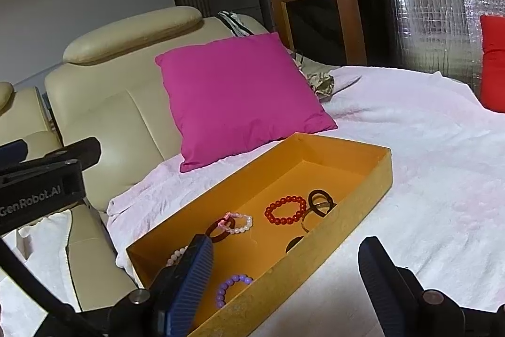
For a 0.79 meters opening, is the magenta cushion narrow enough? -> Yes
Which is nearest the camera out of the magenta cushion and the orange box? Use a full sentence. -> Comparing how far the magenta cushion and the orange box are from the camera, the nearer is the orange box.
